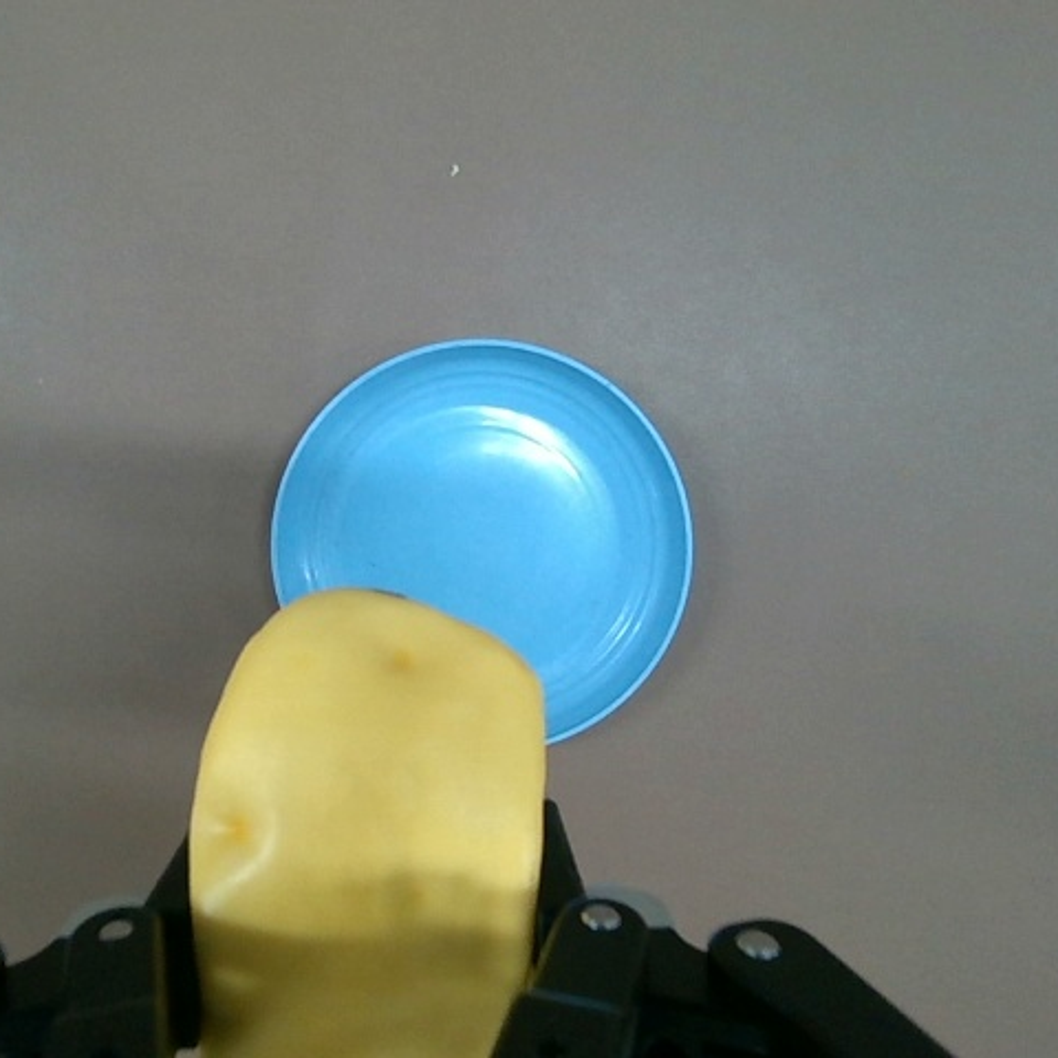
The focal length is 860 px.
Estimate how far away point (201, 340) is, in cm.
41.9
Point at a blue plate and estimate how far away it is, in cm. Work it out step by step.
Pixel: (481, 479)
Endpoints: (314, 422), (680, 613)
Size in the image = √((680 - 314)² + (613 - 422)²) = 413 px
Real size ≈ 19.3 cm
Depth = focal length · real size / size in the image = 860 · 19.3 / 413 = 40.2 cm
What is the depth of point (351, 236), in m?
0.41
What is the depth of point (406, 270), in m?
0.41
